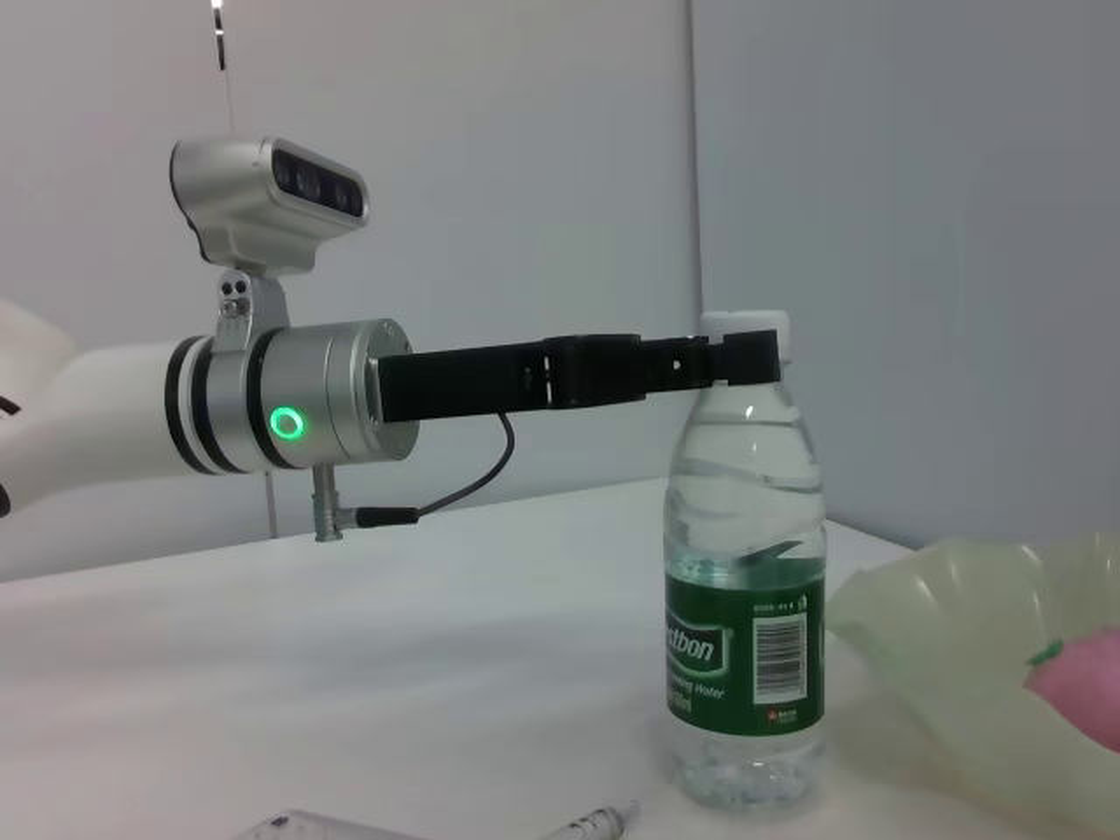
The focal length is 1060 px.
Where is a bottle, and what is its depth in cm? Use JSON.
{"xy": [744, 506], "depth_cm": 37.3}
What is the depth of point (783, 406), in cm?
38.0
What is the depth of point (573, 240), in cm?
83.1
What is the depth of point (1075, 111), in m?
0.548
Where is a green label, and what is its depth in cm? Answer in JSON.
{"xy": [744, 648], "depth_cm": 37.6}
